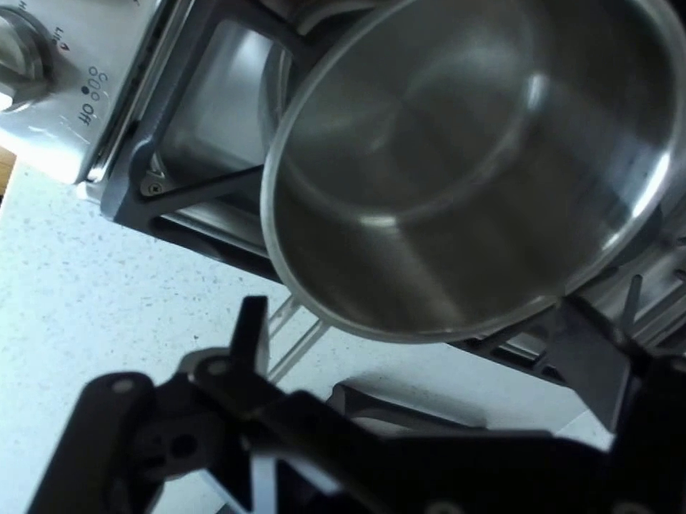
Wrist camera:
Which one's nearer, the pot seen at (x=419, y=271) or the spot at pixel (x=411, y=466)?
the spot at pixel (x=411, y=466)
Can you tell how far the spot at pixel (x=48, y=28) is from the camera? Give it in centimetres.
25.2 centimetres
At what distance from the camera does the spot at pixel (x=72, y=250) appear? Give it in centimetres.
35.7 centimetres
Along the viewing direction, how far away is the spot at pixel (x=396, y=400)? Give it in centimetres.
54.2 centimetres
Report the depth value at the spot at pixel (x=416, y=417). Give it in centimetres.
54.1 centimetres
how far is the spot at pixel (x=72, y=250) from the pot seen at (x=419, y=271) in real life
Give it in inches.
9.5 inches
